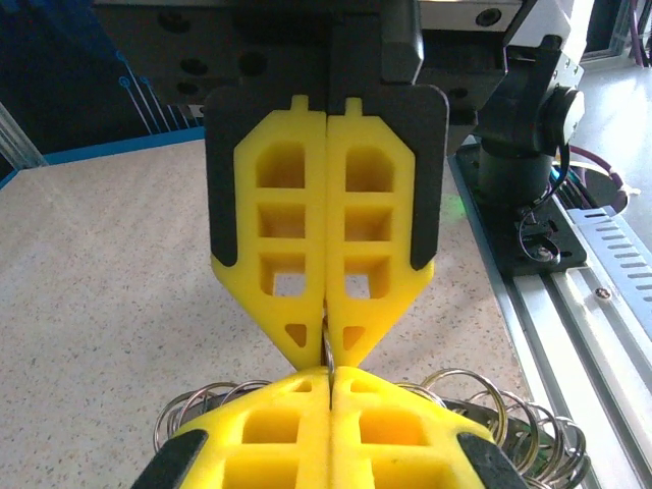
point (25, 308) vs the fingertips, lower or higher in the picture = higher
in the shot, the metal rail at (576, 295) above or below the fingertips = above
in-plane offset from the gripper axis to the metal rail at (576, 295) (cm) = 19.1 right / 10.3 down
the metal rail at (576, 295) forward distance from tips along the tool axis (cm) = 19.2
